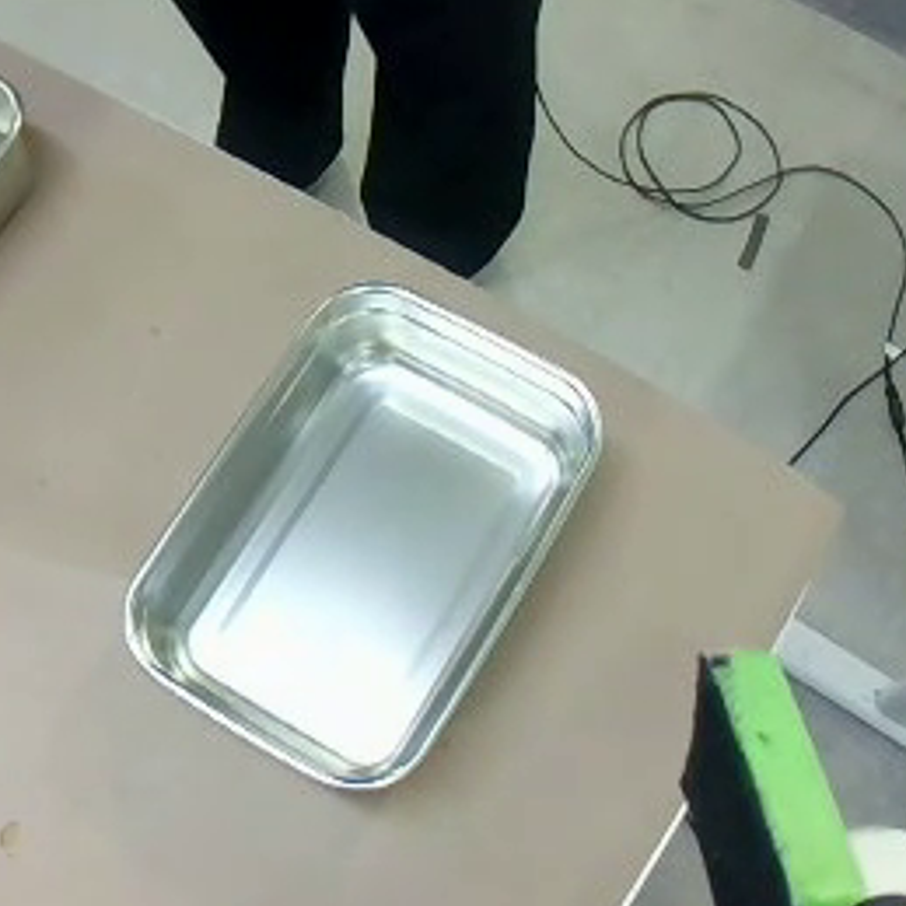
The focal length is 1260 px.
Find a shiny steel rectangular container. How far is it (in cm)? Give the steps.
Pixel: (337, 578)
Endpoints: (241, 731), (489, 334)
Apparent size = sqrt((489 - 241)**2 + (731 - 334)**2) = 468 px
Physical size ~ 18.7 cm
Depth = focal length * physical size / apparent size = 1260 * 18.7 / 468 = 50.3 cm
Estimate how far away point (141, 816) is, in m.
0.491
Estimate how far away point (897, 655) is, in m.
1.365
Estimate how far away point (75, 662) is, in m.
0.517
